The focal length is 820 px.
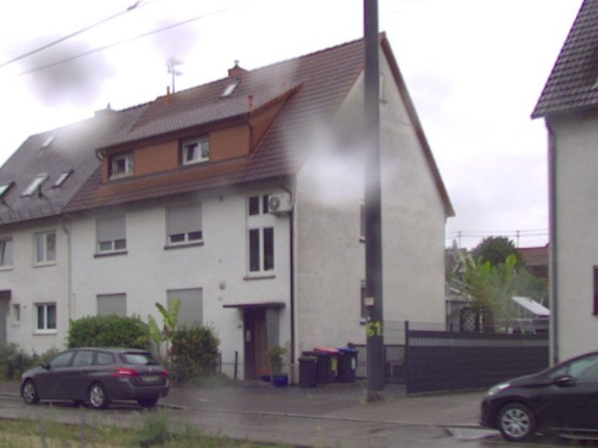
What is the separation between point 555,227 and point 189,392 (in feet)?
36.5

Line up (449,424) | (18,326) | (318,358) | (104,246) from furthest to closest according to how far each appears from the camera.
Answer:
(18,326) > (104,246) > (318,358) > (449,424)

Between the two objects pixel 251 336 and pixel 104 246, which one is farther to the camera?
pixel 104 246

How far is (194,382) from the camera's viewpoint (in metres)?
24.3

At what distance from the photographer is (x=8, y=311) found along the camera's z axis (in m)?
34.0

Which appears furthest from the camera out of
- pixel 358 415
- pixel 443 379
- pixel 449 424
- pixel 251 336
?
pixel 251 336

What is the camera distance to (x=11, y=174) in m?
40.0

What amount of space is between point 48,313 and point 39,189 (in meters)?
5.96

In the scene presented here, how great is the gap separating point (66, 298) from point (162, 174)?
6.43 metres

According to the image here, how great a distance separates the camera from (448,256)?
33403mm

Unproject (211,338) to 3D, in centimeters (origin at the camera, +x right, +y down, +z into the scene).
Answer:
(-277, 345, 2503)

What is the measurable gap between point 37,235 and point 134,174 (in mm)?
5739

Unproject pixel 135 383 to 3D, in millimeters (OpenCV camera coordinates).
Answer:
(-3819, 3599, 18403)

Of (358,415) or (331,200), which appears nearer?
(358,415)

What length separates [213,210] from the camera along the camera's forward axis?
2751 centimetres

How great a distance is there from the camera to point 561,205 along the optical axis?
68.3ft

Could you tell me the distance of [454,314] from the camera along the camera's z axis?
34.1 metres

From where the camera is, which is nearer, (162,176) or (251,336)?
(251,336)

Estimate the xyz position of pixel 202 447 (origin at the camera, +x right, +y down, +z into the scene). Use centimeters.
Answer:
(-132, 294, 1075)

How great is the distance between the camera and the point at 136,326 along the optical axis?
2800 centimetres

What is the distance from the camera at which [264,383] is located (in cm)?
2492

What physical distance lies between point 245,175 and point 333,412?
10.5m

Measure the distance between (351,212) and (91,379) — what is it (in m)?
12.1
